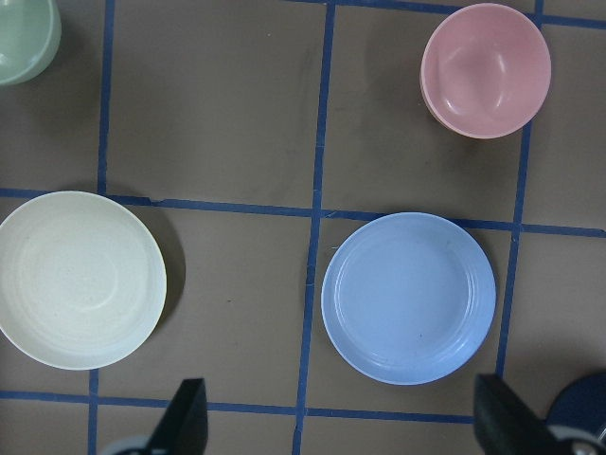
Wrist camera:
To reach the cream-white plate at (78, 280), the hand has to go left.
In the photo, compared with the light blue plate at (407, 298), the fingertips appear lower.
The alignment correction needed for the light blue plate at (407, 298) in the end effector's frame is 10.9 centimeters right and 6.6 centimeters down.
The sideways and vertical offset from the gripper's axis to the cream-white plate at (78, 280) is 27.2 centimeters left and 4.0 centimeters down.
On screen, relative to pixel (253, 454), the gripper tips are higher.
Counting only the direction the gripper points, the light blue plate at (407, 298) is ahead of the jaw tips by 35.8 centimeters.
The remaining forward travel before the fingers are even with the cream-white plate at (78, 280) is 33.9 centimeters.
